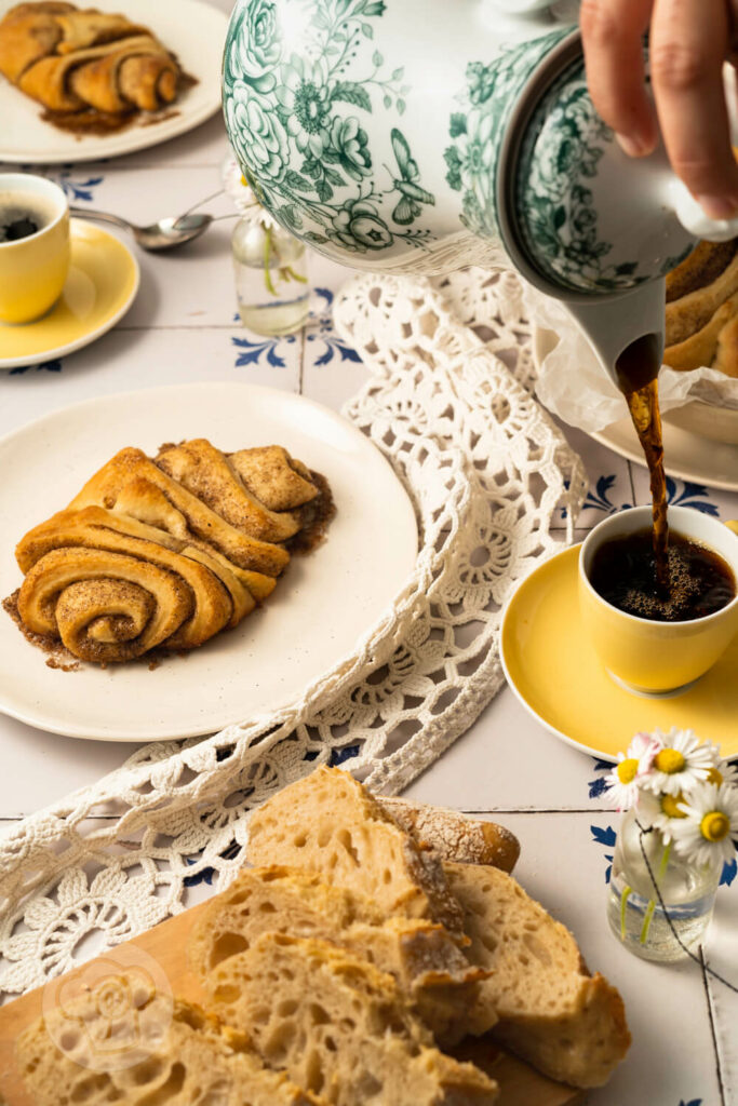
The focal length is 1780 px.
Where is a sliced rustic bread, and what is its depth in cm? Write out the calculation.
Position in the image: (352, 932)
Endpoints: (217, 897), (494, 1014)
Apparent span = √((494 - 217)² + (1014 - 897)²) = 301 px
Real span ≈ 9.2 cm
Depth = focal length · real span / apparent span = 1780 · 9.2 / 301 = 54.4 cm
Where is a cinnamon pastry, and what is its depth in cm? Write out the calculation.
Position in the image: (162, 551)
Endpoints: (17, 612), (323, 480)
Apparent span = √((323 - 17)² + (612 - 480)²) = 333 px
Real span ≈ 13.1 cm
Depth = focal length · real span / apparent span = 1780 · 13.1 / 333 = 70.0 cm
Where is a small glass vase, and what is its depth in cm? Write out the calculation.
Position in the image: (645, 903)
Endpoints: (628, 811), (681, 959)
Apparent span = √((681 - 628)² + (959 - 811)²) = 157 px
Real span ≈ 5.1 cm
Depth = focal length · real span / apparent span = 1780 · 5.1 / 157 = 57.8 cm
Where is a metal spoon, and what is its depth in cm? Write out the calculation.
Position in the image: (156, 229)
Endpoints: (70, 214), (205, 229)
Apparent span = √((205 - 70)² + (229 - 214)²) = 136 px
Real span ≈ 7.0 cm
Depth = focal length · real span / apparent span = 1780 · 7.0 / 136 = 91.6 cm
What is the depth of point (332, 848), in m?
0.572
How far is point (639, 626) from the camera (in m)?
0.609
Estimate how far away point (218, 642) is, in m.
0.690
